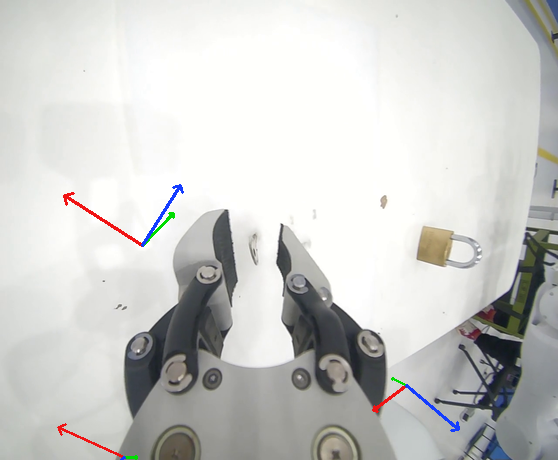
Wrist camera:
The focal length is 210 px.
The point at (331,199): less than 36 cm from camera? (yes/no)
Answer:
Yes
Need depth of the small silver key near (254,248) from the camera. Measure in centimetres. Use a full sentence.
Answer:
The small silver key near (254,248) appears at a camera distance of 16.7 cm.
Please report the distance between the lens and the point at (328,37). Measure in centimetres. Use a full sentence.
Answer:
The point at (328,37) sits 16.1 cm from the camera.
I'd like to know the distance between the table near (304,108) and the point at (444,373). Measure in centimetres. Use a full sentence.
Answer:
As the crow flies, the table near (304,108) to the point at (444,373) is 317.5 cm.
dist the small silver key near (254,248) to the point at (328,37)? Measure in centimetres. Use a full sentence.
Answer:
The segment joining the small silver key near (254,248) and the point at (328,37) has a length of 18.3 cm.
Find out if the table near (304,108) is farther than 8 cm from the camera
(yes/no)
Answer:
Yes
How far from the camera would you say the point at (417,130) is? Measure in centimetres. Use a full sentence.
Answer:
The point at (417,130) lies at roughly 22.6 cm from the camera.
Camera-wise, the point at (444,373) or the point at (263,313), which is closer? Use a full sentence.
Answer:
Between the point at (444,373) and the point at (263,313), the one closer to the camera is the point at (263,313).
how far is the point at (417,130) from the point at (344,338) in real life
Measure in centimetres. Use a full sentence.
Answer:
In the real scene, the point at (344,338) and the point at (417,130) are separated by 26.3 cm, point to point.
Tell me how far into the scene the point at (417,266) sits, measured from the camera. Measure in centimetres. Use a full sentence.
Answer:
The depth of the point at (417,266) is 27.6 cm.
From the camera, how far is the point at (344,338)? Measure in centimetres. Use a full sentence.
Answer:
The point at (344,338) sits 6.9 cm from the camera.
